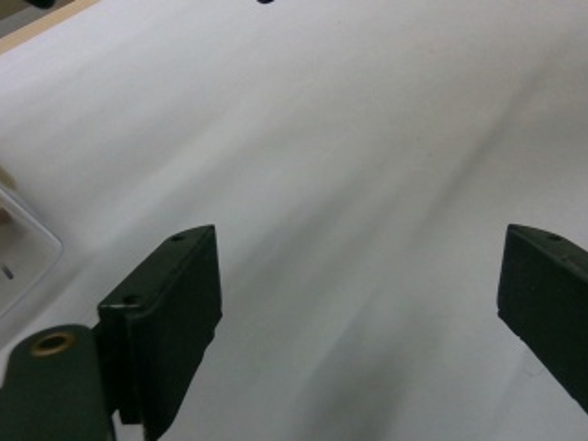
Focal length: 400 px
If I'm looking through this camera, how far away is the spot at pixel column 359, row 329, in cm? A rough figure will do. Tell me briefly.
Estimated at 16 cm.
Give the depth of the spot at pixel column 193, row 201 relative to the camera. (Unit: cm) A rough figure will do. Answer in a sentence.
That's 22 cm.
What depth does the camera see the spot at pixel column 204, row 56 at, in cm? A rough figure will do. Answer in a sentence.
The camera is 32 cm from the spot at pixel column 204, row 56.
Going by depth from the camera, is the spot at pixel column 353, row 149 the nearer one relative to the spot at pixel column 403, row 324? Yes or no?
no
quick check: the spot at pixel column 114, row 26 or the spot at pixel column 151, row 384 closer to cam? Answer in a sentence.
The spot at pixel column 151, row 384 is closest.
